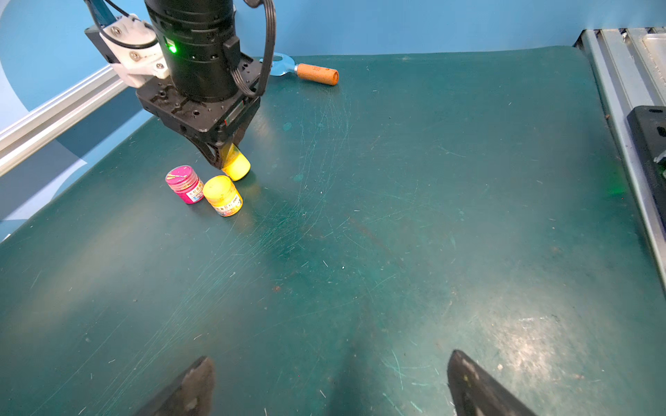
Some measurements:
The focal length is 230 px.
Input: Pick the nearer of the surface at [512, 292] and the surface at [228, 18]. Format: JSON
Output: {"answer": "surface at [228, 18]"}
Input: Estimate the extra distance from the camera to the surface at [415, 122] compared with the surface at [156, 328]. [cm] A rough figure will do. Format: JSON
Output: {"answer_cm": 10}
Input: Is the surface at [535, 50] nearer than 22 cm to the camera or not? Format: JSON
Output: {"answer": false}
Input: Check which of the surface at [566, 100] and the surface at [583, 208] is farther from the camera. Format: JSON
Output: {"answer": "surface at [566, 100]"}
